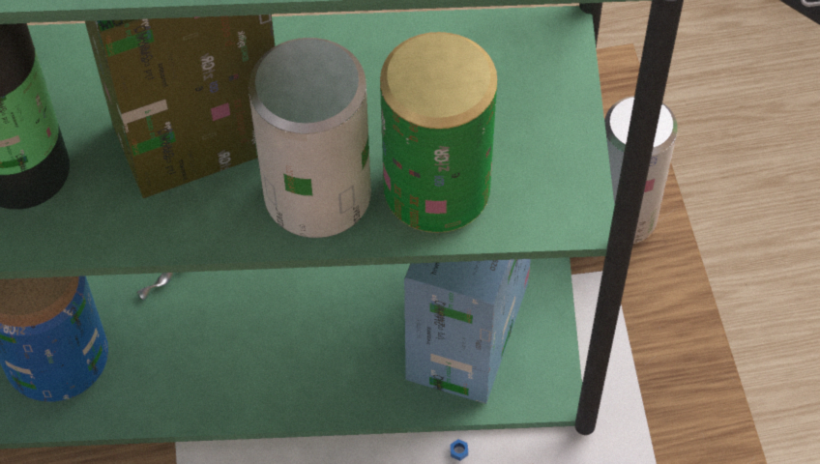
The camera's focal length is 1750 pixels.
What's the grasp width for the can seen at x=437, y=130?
0.06m
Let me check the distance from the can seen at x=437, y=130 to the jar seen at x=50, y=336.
0.37m
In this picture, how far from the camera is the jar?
1.20m
